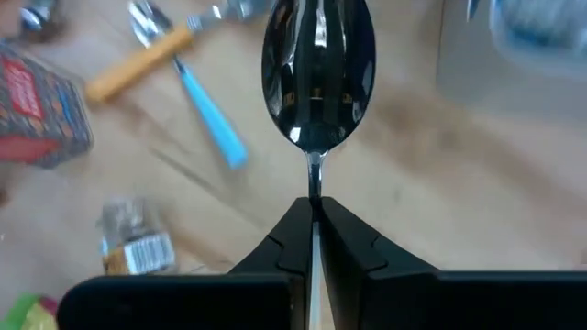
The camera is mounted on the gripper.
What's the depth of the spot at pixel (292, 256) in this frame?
6.5 cm.
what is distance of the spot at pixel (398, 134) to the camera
21.7 cm.
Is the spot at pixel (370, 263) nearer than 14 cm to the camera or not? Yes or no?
Yes.
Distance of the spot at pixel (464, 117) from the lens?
21.6 cm.
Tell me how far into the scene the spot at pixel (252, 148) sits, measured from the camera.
22.2 cm.
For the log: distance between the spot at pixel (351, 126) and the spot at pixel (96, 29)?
25.7 cm.
